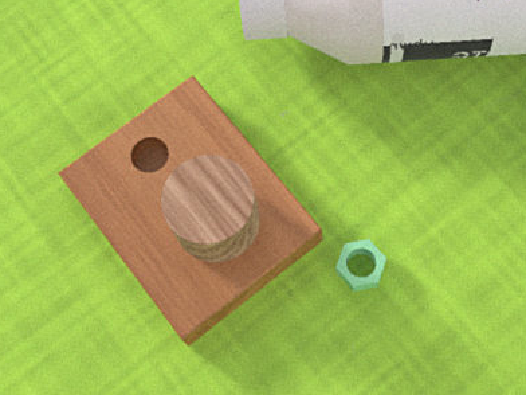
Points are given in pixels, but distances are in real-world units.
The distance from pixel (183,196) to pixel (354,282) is 5.6 cm.
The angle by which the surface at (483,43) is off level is 85°.
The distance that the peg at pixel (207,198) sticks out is 2.1 cm.
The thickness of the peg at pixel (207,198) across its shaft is 2.5 cm.
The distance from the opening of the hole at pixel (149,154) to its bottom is 0.8 cm.
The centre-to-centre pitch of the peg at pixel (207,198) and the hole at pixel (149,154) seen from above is 2.9 cm.
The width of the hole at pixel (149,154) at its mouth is 1.1 cm.
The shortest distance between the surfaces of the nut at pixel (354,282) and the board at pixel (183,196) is 0.7 cm.
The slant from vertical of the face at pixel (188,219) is 90°.
